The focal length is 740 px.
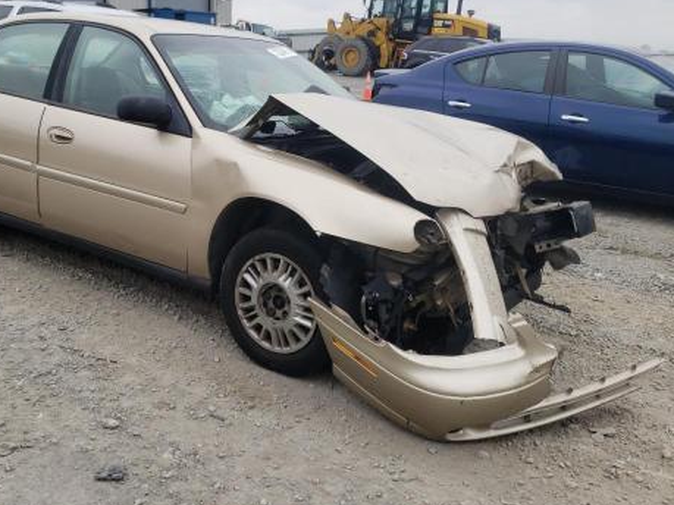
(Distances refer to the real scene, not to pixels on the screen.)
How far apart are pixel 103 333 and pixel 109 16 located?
1.82m

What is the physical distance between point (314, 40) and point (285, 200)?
3969cm

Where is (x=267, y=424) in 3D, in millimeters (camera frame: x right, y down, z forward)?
(-281, 697, 3031)

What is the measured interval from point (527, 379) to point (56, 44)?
125 inches

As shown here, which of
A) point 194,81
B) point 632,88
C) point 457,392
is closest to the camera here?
point 457,392

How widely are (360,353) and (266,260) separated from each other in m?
0.69

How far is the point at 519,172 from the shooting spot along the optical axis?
12.2 ft

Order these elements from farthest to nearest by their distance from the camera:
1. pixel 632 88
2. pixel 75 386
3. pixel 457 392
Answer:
pixel 632 88, pixel 75 386, pixel 457 392

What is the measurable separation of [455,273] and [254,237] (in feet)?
2.93

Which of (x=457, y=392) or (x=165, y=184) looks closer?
(x=457, y=392)

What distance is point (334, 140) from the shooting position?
11.8ft

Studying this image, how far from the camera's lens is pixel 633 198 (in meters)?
6.55

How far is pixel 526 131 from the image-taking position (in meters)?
6.85

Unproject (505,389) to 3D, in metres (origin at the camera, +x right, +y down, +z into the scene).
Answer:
(0.60, 0.49, 2.71)

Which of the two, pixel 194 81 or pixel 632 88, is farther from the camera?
pixel 632 88

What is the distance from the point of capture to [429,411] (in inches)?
108

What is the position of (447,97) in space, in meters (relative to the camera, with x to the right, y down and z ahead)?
(1.07, -1.51, 7.28)

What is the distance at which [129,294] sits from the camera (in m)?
4.17

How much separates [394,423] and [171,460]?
892mm

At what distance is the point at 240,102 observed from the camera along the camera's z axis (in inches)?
153

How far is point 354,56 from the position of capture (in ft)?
81.2

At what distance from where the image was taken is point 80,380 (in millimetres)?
3233

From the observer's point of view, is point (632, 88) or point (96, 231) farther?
point (632, 88)
